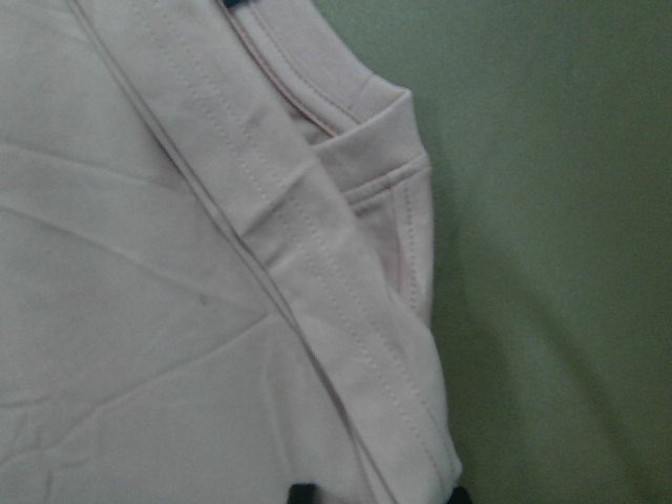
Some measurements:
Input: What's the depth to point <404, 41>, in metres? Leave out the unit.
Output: 0.148
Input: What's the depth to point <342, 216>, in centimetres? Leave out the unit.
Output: 14.0
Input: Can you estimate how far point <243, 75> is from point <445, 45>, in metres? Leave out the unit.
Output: 0.062
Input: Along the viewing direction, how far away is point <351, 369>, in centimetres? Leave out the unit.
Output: 13.7
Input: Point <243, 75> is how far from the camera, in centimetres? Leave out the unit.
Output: 14.2
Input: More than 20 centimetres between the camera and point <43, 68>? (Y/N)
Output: N
